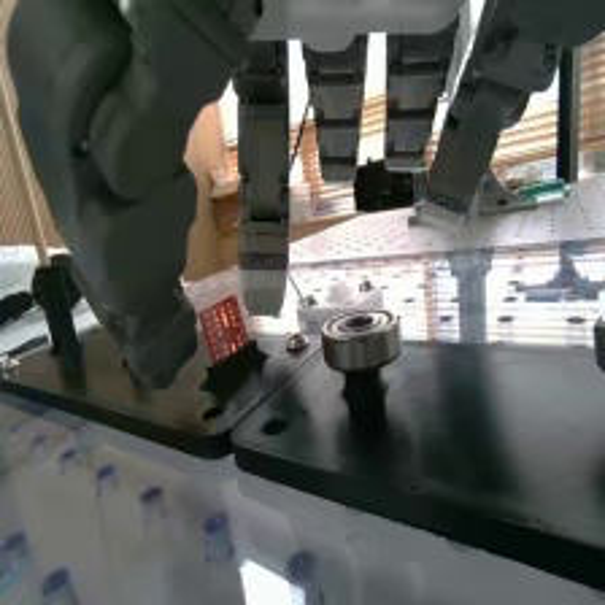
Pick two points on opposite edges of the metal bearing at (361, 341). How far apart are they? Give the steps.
Real size ≈ 2.2 cm
Edges: (322, 341), (398, 341)
Size in the image = 398 - 322 = 76 px
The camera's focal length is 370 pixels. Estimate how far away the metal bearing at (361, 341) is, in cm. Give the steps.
Depth = focal length · real size / size in the image = 370 · 2.2 / 76 = 10.7 cm
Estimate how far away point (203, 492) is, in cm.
9.9
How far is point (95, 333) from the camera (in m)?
0.252
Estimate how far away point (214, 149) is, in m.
3.496
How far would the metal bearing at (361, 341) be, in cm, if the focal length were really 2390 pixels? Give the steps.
Depth = focal length · real size / size in the image = 2390 · 2.2 / 76 = 69.2 cm
